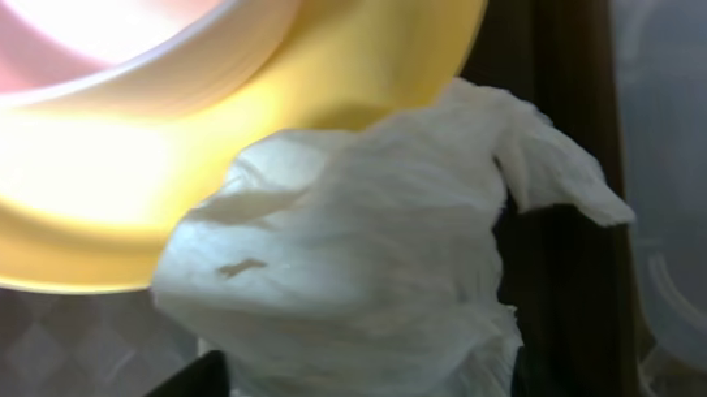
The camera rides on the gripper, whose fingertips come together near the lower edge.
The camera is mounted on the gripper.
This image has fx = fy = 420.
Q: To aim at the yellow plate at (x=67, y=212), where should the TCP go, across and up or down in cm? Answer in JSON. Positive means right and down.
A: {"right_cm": -7.7, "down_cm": -3.0}
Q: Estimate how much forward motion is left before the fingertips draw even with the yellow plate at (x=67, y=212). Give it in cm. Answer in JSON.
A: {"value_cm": 2.9}
